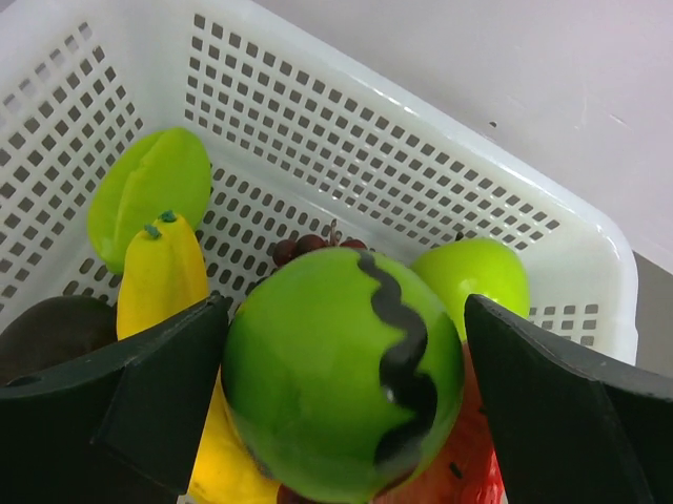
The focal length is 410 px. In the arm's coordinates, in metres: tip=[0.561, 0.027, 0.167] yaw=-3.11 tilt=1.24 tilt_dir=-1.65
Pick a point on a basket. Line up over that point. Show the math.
Basket: at (421, 138)
Where the gripper would land: (344, 305)
Gap right in the image ~ 0.059 m
Gap up in the image ~ 0.111 m
Image right, in the arm's axes = (cos(yaw), sin(yaw)) = (cos(-3.11), sin(-3.11)) = (-1.000, -0.032)
Image up, in the arm's axes = (-sin(yaw), cos(yaw)) = (0.032, -1.000)
Move = gap right * image right + gap up * image up = 0.059 * (-1.000, -0.032) + 0.111 * (0.032, -1.000) = (-0.055, -0.113) m
Goal = tip + move = (0.561, 0.027) + (-0.055, -0.113) = (0.506, -0.086) m
Distance to move = sqrt((-0.055)**2 + (-0.113)**2) = 0.126 m
Lined up before moving (within 0.02 m)? 0.126 >= 0.02, so no
